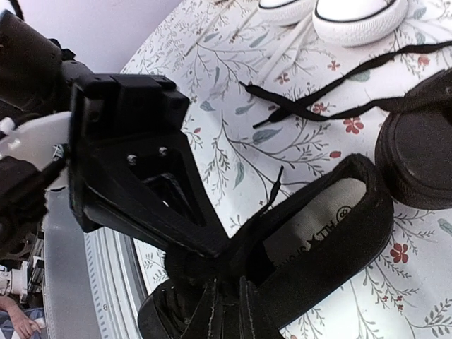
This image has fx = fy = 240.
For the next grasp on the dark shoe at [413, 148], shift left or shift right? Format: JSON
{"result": "right"}
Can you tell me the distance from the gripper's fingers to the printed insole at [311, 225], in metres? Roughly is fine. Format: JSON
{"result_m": 0.08}
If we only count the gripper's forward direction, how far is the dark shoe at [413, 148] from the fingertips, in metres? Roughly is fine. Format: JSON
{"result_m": 0.04}
